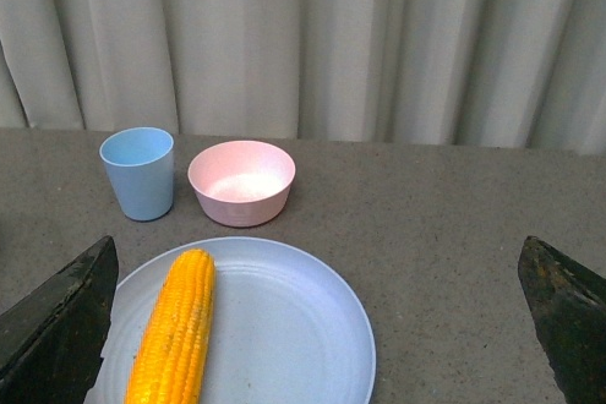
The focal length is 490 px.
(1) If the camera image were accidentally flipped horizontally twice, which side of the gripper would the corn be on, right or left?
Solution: Left.
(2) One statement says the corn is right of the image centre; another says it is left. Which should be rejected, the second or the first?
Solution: The first.
